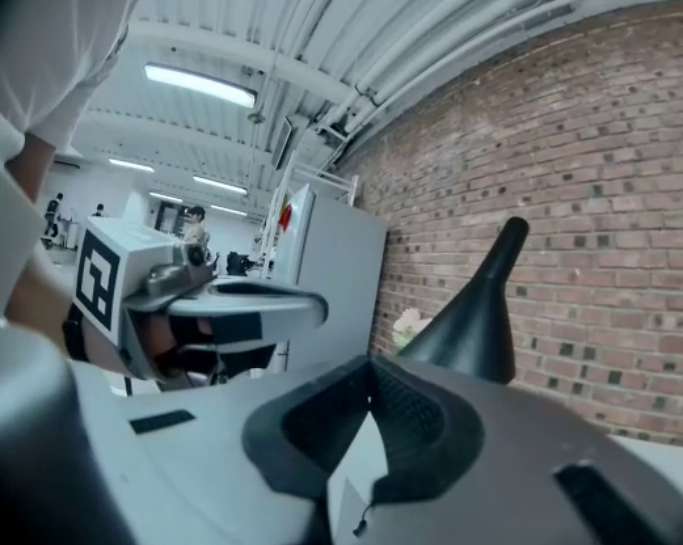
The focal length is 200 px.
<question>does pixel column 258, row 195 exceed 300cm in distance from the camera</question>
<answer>yes</answer>
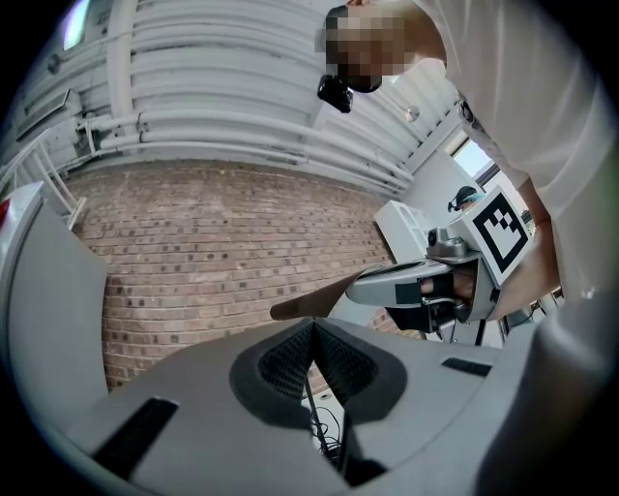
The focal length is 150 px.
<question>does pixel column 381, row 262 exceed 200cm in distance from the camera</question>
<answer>no</answer>
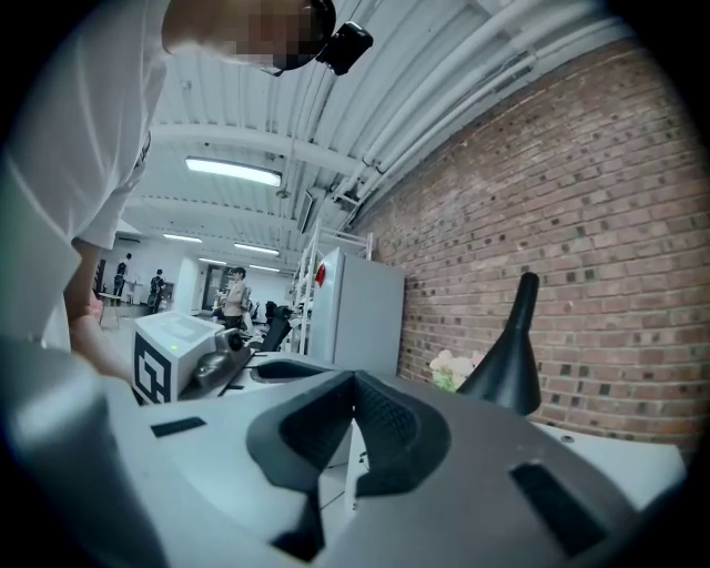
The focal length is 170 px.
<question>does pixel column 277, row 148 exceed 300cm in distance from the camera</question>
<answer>no</answer>
